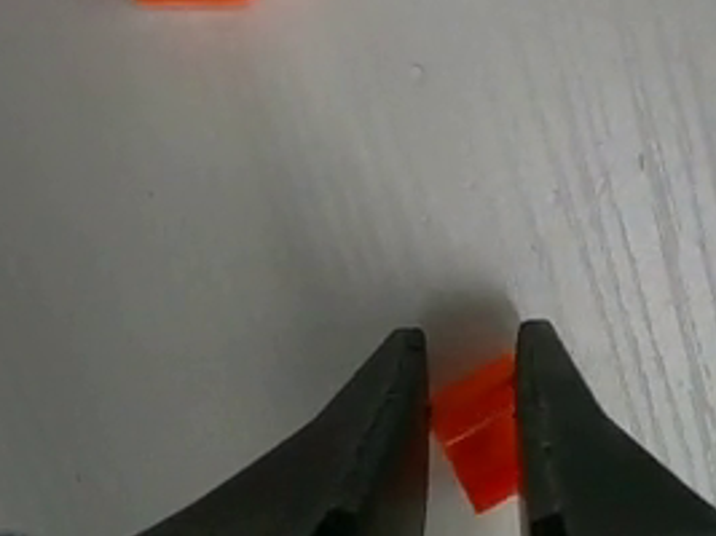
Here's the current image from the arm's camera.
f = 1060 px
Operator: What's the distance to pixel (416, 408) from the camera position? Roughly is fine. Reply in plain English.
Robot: The z-distance from the camera to pixel (416, 408) is 0.12 m.
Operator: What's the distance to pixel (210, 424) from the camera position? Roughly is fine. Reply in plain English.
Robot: The z-distance from the camera to pixel (210, 424) is 0.15 m.
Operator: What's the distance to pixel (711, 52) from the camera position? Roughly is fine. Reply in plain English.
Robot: The z-distance from the camera to pixel (711, 52) is 0.15 m.
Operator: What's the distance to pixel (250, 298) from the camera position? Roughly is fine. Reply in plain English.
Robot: The z-distance from the camera to pixel (250, 298) is 0.15 m.
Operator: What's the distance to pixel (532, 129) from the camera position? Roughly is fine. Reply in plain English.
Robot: The z-distance from the camera to pixel (532, 129) is 0.15 m.
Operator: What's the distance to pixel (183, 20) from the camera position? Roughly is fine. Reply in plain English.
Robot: The z-distance from the camera to pixel (183, 20) is 0.15 m.
